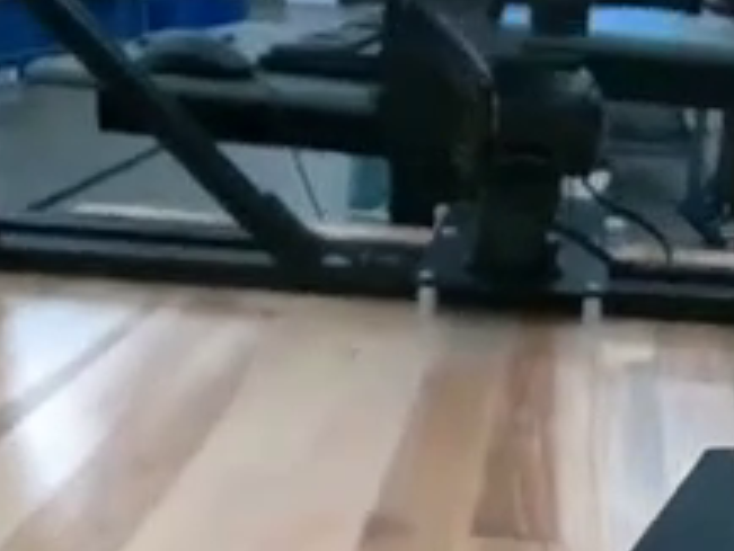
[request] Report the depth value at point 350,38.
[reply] 47.7 inches.
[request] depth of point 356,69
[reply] 47.2 inches.
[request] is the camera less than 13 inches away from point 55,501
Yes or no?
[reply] No.
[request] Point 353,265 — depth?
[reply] 29.3 inches.
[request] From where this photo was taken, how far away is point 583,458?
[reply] 20.8 inches.
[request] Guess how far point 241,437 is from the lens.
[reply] 21.9 inches.
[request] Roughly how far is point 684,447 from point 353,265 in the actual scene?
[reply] 11.0 inches.
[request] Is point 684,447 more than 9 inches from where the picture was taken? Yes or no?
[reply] Yes.
